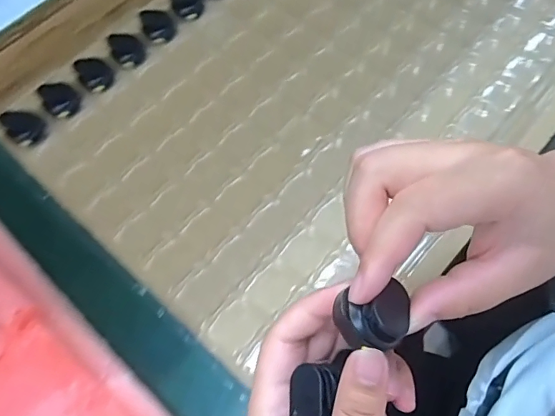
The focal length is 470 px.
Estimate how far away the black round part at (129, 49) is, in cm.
42.6
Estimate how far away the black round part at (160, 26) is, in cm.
43.6
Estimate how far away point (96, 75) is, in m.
0.412
